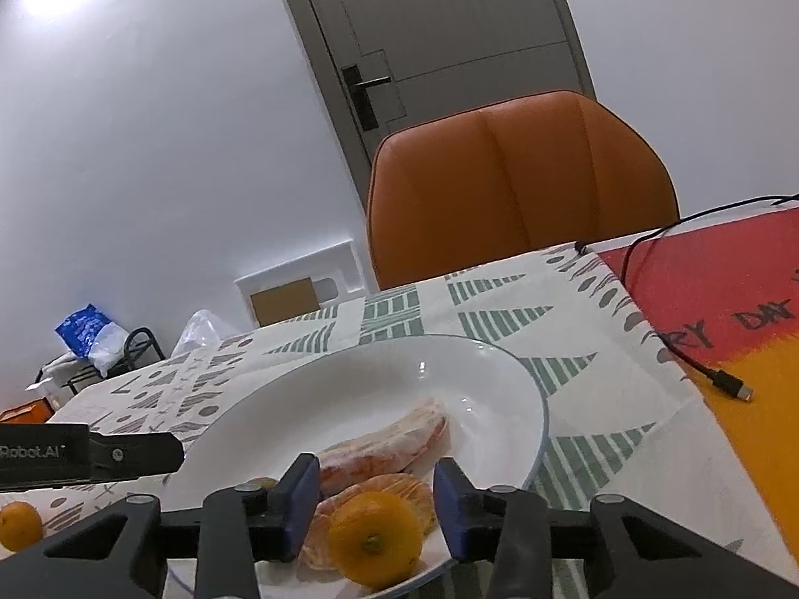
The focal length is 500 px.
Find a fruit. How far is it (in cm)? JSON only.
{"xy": [376, 534], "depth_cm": 17.4}
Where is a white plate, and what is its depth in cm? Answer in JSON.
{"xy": [350, 392], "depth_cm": 32.5}
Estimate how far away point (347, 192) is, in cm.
168.5
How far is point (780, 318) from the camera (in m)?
0.262
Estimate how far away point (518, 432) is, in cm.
22.4
